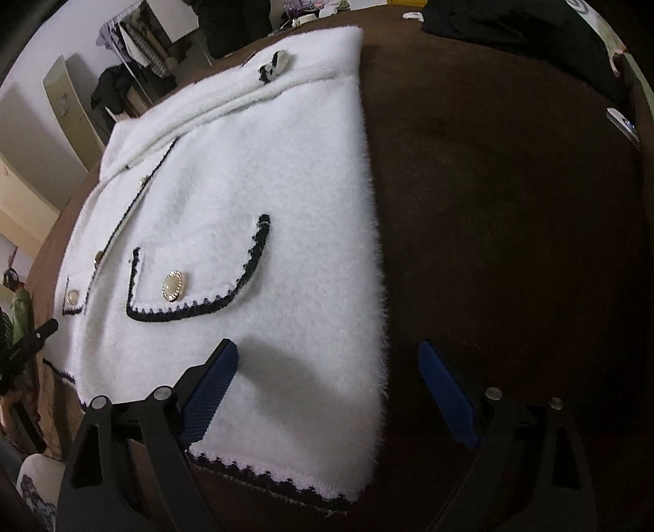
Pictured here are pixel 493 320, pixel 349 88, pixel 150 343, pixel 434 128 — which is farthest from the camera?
pixel 349 88

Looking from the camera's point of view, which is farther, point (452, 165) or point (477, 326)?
point (452, 165)

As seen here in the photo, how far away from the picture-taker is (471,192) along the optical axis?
5.51 inches

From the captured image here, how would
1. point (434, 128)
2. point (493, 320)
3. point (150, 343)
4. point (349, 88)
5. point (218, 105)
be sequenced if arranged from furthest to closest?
1. point (218, 105)
2. point (349, 88)
3. point (434, 128)
4. point (150, 343)
5. point (493, 320)

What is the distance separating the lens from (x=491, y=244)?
4.83 inches

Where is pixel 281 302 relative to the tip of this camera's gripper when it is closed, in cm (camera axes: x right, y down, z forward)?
(-2.4, -2.0, 0.1)

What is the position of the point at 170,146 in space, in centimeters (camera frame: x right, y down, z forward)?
(-22.0, -17.6, 27.3)

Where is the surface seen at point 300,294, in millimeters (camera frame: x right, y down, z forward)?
(-13, 12, 129)

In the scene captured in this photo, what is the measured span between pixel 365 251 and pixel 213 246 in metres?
0.102

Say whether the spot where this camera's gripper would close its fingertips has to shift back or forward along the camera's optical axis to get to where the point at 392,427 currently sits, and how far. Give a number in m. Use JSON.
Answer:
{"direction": "back", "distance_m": 0.033}

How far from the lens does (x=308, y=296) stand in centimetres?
12.8

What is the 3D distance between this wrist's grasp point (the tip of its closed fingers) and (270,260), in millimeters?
56

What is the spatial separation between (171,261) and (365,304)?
148mm

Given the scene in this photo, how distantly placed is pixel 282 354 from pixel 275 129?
198 millimetres

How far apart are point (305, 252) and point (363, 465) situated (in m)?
0.116

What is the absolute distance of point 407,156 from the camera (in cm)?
16.5

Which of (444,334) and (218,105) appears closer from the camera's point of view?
(444,334)

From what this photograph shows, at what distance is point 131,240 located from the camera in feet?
0.650

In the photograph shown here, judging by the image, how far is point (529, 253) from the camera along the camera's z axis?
11.3cm

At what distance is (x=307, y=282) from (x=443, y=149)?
14.3 cm

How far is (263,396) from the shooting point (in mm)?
110

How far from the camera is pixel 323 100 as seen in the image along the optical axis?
0.703 feet

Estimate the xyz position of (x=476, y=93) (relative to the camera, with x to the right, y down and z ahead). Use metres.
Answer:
(0.167, -0.196, 0.186)

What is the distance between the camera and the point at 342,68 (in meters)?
0.236

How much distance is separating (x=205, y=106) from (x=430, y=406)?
1.296 ft

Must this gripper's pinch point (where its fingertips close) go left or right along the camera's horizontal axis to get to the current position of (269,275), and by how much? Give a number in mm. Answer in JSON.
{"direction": "left", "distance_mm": 33}

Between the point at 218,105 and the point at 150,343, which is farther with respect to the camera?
the point at 218,105
